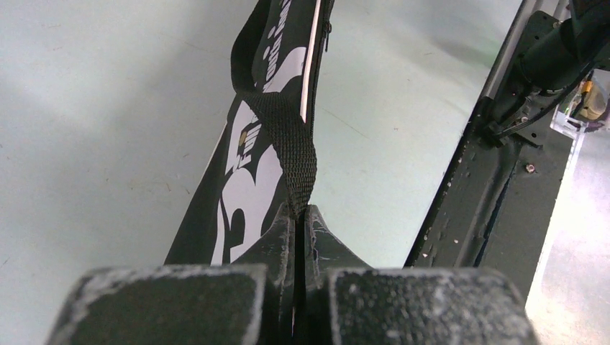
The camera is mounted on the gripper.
The estimated depth of pixel (113, 249) from the camera is 27.6 cm.
A straight line from pixel (113, 249) to pixel (80, 65) would be 19.8 cm long.
The range from the camera to pixel (424, 198) is 33.0 cm.
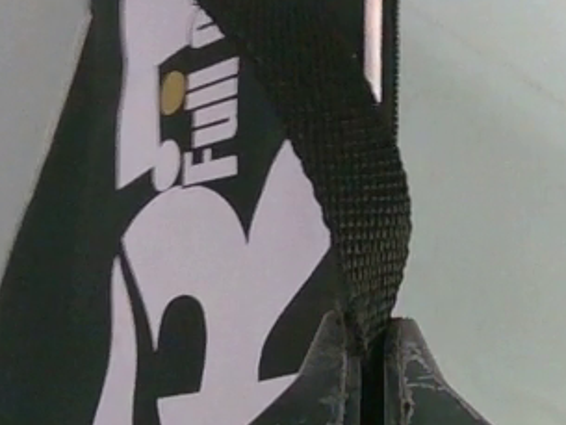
The estimated depth of pixel (565, 359) from the camera is 28.1 cm.
A straight line from pixel (424, 405) to pixel (529, 182) would be 21.4 cm long.
The range from the camera to pixel (182, 128) is 20.6 cm.
